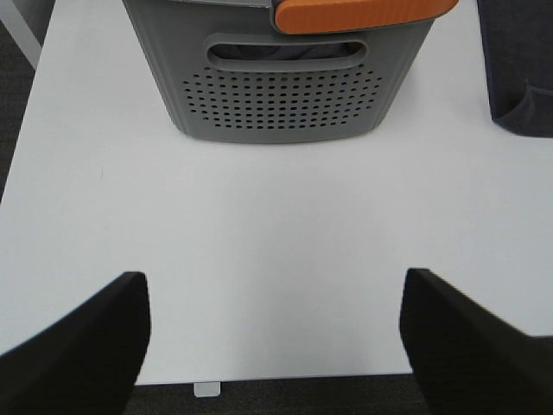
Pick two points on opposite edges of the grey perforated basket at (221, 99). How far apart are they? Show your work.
Physical size ≈ 21.5 cm
Edges: (152, 71), (406, 71)
Size in pixels = 406 − 152 = 254 px
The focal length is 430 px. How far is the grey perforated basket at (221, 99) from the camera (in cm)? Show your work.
Distance = focal length × physical size ÷ size in pixels = 430 × 21.5 ÷ 254 = 36.4 cm
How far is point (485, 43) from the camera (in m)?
0.518
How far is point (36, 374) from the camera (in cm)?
7.0
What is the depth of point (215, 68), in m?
0.338
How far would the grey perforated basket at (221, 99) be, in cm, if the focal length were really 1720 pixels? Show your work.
Distance = focal length × physical size ÷ size in pixels = 1720 × 21.5 ÷ 254 = 145.6 cm
